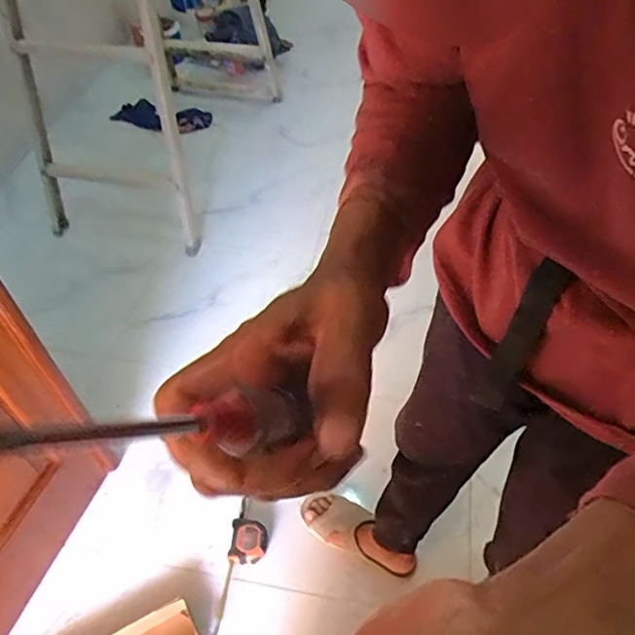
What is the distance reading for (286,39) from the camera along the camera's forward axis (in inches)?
93.90

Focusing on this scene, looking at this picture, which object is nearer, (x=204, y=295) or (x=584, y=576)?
(x=584, y=576)

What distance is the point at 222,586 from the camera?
1110 mm

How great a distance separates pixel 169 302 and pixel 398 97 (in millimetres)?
1267

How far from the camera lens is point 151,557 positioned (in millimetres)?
1206

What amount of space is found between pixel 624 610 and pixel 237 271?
1.588 metres

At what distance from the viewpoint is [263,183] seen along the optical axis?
6.690 ft

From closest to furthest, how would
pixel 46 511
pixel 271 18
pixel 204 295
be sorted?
pixel 46 511
pixel 204 295
pixel 271 18

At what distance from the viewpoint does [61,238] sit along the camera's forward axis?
1.783 meters

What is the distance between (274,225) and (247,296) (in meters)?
0.297

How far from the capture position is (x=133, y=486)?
4.193ft

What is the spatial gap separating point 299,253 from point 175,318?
524mm

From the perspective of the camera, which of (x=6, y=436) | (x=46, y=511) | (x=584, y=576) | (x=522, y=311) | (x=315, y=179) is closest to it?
(x=584, y=576)

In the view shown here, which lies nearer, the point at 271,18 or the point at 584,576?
the point at 584,576

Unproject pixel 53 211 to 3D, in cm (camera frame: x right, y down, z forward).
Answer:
(-86.3, -34.5, 179.7)

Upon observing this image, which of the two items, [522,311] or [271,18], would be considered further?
[271,18]

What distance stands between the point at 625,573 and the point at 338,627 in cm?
108.8

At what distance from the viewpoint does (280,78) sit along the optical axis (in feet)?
7.647

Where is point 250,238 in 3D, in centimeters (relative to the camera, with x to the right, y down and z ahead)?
(-21.8, -26.0, 180.1)

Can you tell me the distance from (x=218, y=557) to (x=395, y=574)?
0.369 m

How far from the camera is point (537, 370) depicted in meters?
0.460

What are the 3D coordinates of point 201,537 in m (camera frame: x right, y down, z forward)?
(-0.254, 0.479, 1.200)

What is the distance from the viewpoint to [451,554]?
45.60 inches
